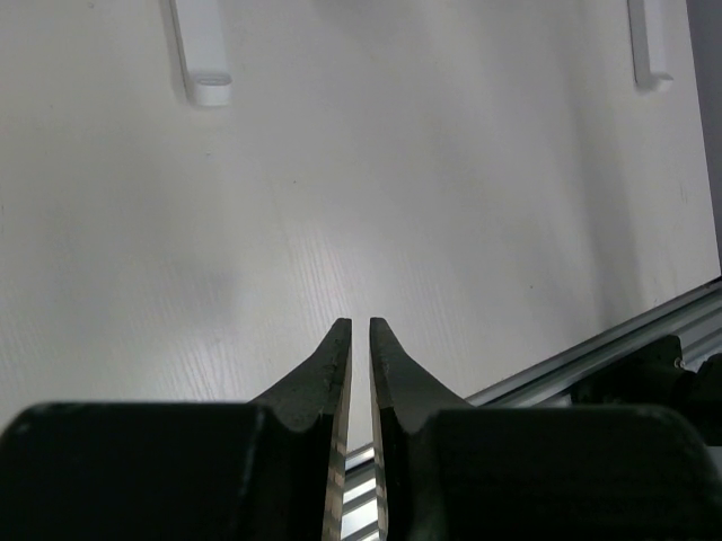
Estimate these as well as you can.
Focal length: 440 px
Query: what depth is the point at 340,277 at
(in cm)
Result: Approx. 37.3 cm
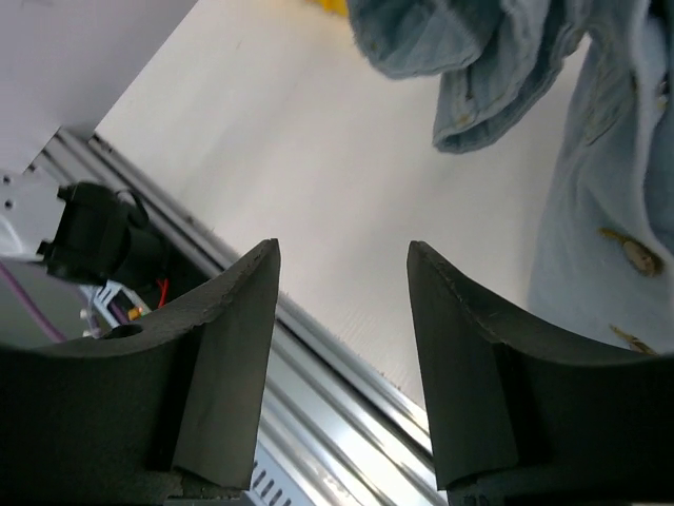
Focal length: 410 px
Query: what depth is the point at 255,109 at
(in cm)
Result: Approx. 52.8 cm
